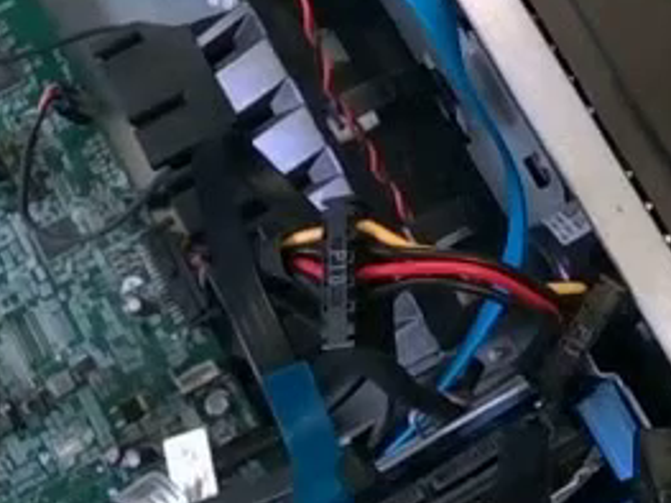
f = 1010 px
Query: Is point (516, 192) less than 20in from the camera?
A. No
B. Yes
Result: B. Yes
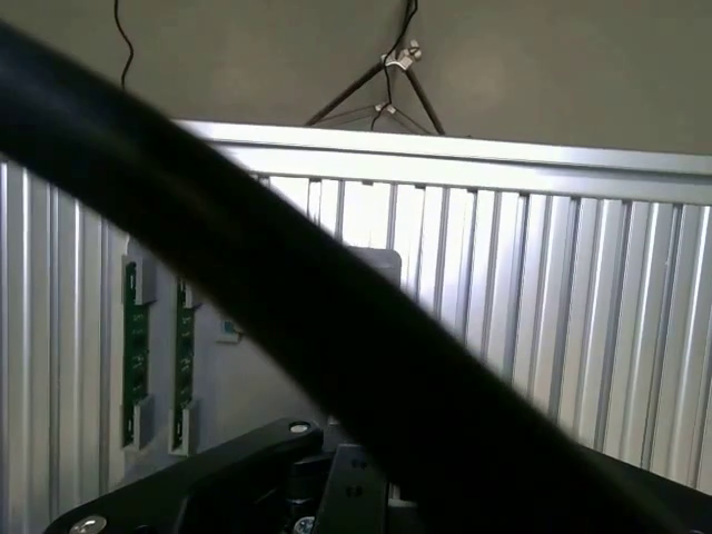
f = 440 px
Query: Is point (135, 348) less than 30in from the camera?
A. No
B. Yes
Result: B. Yes
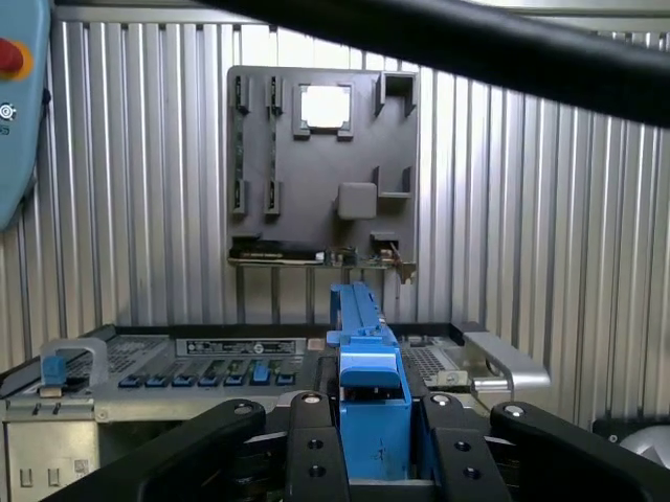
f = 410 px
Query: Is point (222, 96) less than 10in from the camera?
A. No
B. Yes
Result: A. No
